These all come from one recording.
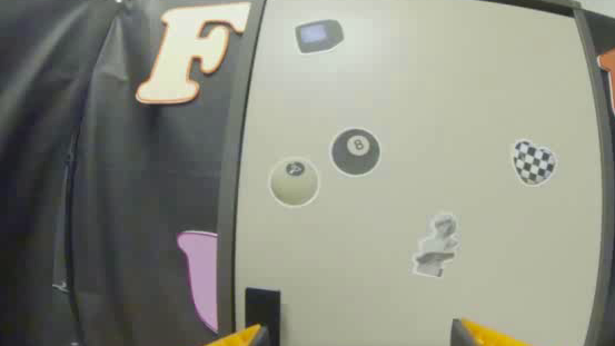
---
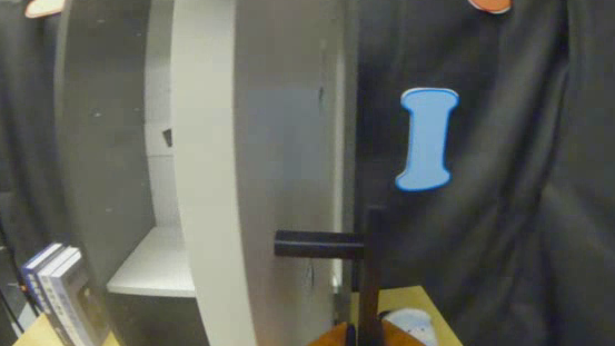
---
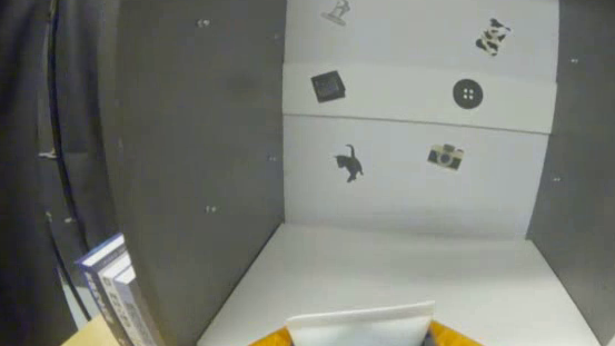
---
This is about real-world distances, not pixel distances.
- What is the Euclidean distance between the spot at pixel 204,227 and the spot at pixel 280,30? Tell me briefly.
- 11.4 inches or so.
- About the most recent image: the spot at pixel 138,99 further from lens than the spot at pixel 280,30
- no
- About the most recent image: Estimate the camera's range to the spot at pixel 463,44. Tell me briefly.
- Looks like 15.4 inches.
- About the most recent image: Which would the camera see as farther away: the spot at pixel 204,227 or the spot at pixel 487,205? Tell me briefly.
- The spot at pixel 487,205.
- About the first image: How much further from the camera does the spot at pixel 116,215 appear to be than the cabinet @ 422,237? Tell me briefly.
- Looks like 17.6 inches.
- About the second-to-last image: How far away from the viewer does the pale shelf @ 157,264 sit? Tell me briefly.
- About 21.4 inches.
